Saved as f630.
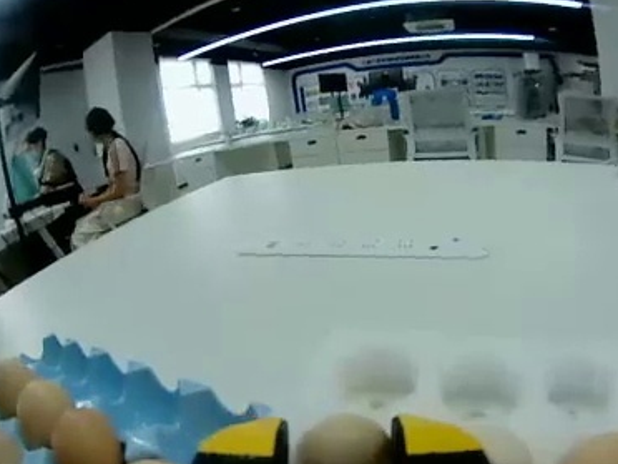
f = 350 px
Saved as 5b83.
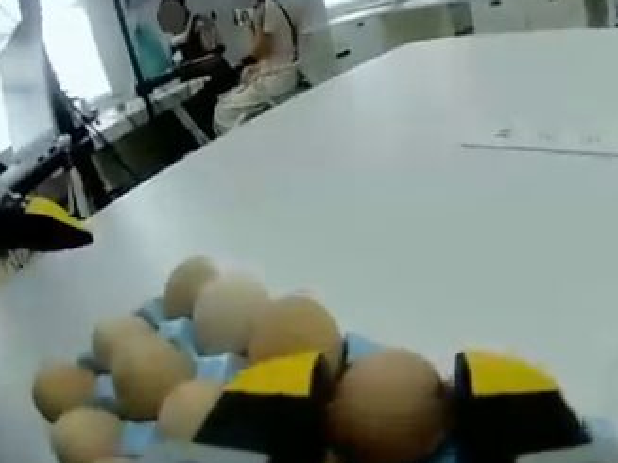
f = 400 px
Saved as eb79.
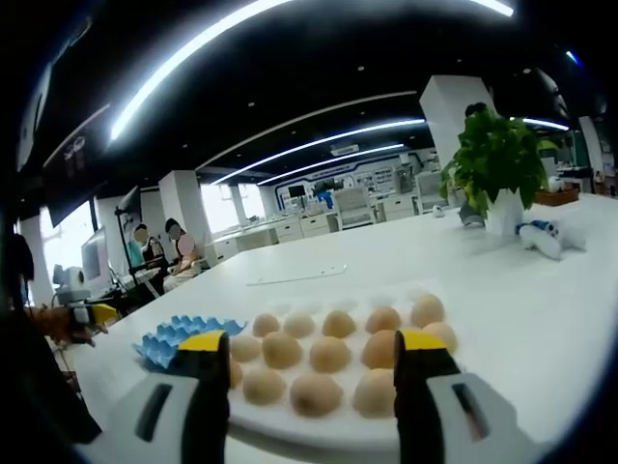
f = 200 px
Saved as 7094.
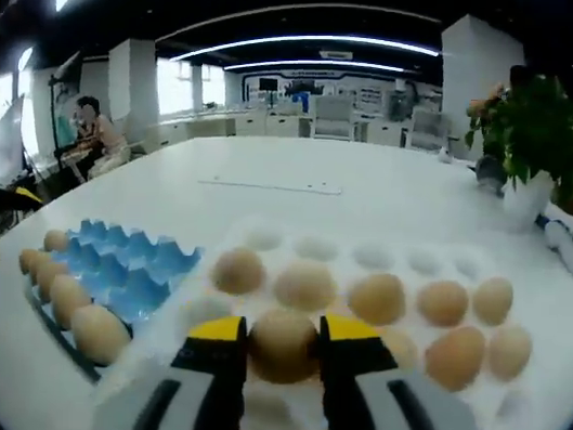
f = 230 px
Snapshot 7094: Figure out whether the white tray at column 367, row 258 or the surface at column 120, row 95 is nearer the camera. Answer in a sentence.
Comparing how far the surface at column 120, row 95 and the white tray at column 367, row 258 are from the camera, the nearer is the white tray at column 367, row 258.
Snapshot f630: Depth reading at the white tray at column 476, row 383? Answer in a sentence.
The white tray at column 476, row 383 sits 14.0 cm from the camera.
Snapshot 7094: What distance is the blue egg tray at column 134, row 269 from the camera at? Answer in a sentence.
Seen from the camera, the blue egg tray at column 134, row 269 lies at a depth of 16.2 cm.
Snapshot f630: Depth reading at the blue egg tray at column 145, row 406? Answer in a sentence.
The distance from the camera to the blue egg tray at column 145, row 406 is 17.1 cm.
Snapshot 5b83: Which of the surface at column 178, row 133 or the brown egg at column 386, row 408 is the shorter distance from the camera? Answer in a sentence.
Of the surface at column 178, row 133 and the brown egg at column 386, row 408, the lower depth value goes to the brown egg at column 386, row 408.
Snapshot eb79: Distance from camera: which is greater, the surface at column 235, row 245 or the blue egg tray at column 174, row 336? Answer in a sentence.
Of the two, the surface at column 235, row 245 and the blue egg tray at column 174, row 336, the farther is the surface at column 235, row 245.
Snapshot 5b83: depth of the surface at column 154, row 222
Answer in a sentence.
The distance between the lens and the surface at column 154, row 222 is 45.6 cm.
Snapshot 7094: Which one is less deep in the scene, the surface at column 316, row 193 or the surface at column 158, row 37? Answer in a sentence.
Of the surface at column 316, row 193 and the surface at column 158, row 37, the camera is closer to the surface at column 316, row 193.
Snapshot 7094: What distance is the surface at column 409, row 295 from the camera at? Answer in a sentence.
The distance between the camera and the surface at column 409, row 295 comes out to 14.7 cm.
